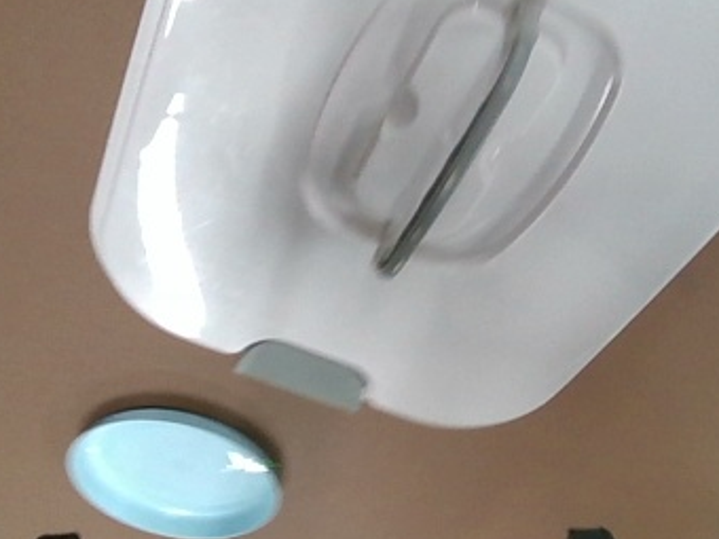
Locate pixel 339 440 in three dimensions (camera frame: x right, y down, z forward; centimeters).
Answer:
(-1.7, 14.6, 70.3)

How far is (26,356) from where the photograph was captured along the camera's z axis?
26.32 inches

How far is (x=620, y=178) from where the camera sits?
31.5 cm

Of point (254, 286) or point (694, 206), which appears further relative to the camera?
point (254, 286)

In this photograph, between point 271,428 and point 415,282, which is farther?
point 271,428

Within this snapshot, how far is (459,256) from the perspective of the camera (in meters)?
0.350

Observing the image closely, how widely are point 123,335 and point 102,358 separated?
3.6cm

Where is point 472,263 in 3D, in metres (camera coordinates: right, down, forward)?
(0.049, -0.003, 0.351)

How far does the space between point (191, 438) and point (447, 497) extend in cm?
23.5

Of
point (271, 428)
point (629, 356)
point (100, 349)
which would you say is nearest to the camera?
point (629, 356)

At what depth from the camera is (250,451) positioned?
71.1cm

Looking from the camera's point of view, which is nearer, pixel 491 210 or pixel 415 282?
pixel 491 210

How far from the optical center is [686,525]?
2.429 ft

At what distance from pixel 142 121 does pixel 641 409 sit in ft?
1.552

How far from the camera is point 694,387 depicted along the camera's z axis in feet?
2.018

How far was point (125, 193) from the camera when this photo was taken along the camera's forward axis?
34.2cm

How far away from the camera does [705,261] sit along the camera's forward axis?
533mm

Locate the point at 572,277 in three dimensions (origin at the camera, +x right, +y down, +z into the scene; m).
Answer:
(0.092, 0.004, 0.351)

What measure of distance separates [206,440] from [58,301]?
0.179 metres

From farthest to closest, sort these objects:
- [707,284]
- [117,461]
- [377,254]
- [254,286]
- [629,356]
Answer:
[117,461]
[629,356]
[707,284]
[254,286]
[377,254]

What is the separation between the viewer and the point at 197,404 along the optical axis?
27.13 inches

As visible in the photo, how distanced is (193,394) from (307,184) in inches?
15.40

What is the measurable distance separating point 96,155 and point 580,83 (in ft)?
1.115
